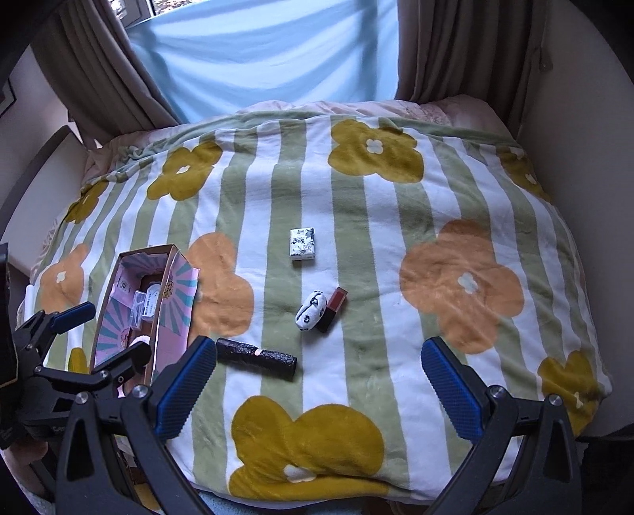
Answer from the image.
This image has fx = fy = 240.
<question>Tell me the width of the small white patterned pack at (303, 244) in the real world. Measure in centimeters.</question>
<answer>Approximately 4.9 cm</answer>
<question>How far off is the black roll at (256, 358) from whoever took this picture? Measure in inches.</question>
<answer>Approximately 14.9 in</answer>
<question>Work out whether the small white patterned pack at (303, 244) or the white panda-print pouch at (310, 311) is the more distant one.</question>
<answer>The small white patterned pack</answer>
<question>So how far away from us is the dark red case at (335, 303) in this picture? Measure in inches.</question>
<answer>Approximately 16.5 in</answer>
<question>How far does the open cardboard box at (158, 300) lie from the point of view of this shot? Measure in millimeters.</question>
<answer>Approximately 343 mm</answer>
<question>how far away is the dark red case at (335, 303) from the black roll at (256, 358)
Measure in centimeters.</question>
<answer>Approximately 16.5 cm</answer>
